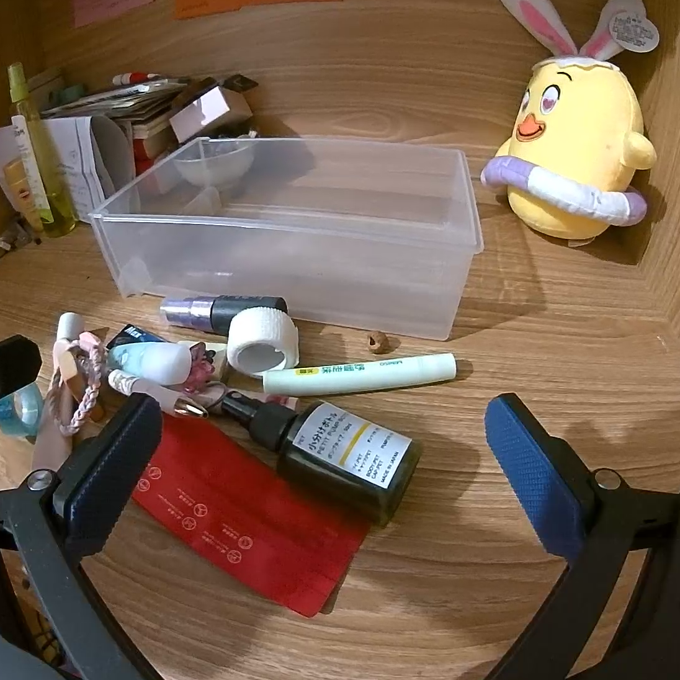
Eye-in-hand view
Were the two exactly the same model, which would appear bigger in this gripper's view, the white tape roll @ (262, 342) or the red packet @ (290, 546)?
the red packet
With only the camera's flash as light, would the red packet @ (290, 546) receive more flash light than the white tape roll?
yes
